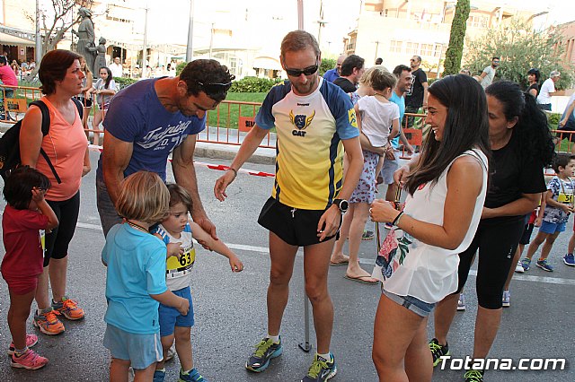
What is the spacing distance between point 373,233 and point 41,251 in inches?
164

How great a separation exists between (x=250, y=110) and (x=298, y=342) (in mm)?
11838

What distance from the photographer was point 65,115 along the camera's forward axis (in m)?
3.39

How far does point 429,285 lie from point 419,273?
7cm

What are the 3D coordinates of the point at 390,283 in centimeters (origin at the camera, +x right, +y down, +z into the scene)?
(50, 45, 240)

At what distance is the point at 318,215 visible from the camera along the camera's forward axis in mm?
3113

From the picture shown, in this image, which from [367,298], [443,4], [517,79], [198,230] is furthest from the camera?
[443,4]

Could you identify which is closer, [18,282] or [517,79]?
[18,282]

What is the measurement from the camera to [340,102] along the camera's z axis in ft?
9.83

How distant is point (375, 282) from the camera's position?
486 centimetres

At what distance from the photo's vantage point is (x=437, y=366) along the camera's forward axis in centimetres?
354

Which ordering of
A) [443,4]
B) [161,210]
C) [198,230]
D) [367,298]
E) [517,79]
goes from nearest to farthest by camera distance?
[161,210], [198,230], [367,298], [517,79], [443,4]

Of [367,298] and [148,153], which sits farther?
[367,298]

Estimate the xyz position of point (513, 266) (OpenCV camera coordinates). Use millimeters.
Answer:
(1965, 660, 4332)

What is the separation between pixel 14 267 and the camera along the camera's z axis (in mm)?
3037

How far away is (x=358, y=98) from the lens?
233 inches

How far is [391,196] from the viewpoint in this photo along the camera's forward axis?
6922 mm

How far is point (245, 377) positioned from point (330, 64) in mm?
27454

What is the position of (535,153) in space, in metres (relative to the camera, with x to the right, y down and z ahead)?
(1.54, -0.23, 3.09)

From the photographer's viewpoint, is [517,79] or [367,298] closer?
[367,298]

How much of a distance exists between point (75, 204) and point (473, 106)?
2749mm

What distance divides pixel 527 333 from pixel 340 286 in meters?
1.64

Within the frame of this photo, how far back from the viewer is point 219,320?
3936 millimetres
